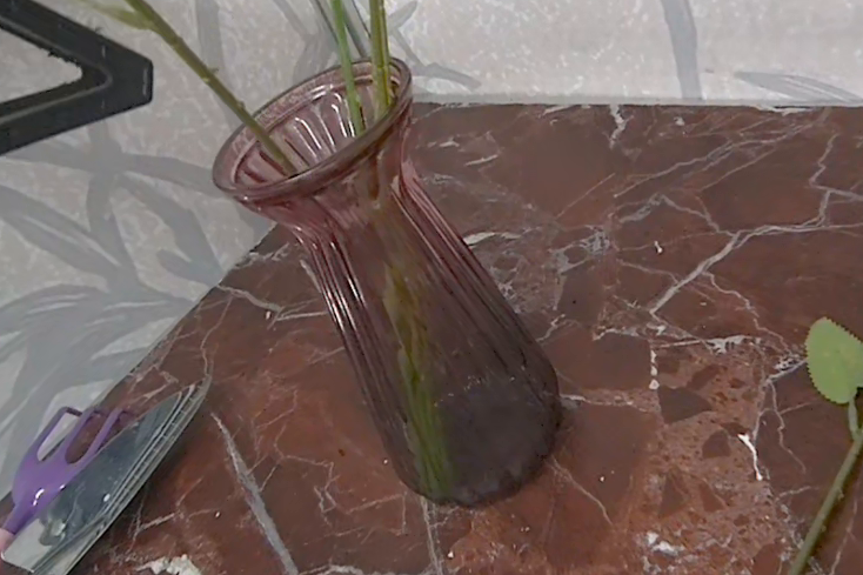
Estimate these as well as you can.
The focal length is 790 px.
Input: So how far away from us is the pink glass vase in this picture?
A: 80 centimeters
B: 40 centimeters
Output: B: 40 centimeters
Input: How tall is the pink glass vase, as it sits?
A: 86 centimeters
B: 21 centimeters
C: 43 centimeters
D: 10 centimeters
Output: B: 21 centimeters
